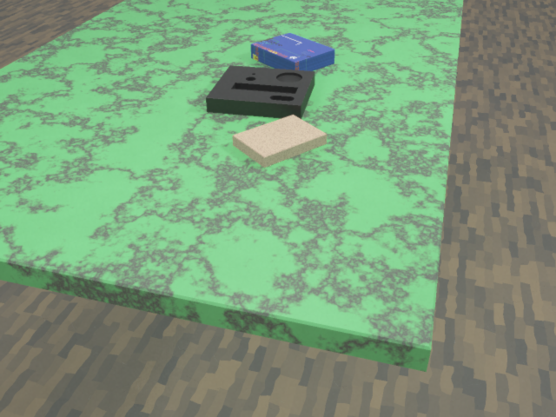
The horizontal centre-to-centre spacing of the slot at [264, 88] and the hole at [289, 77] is 52mm.
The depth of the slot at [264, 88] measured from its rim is 9mm.
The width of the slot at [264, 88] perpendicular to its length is 23mm.
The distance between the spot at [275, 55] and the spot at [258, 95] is 151mm.
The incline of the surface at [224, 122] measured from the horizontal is 0°.
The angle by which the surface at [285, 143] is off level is 1°.
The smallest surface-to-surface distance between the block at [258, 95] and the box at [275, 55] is 23mm.
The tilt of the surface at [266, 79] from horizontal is 0°.
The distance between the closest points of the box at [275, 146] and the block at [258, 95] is 15mm.
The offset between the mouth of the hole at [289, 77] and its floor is 4mm.
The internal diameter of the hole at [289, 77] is 39mm.
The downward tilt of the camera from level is 35°.
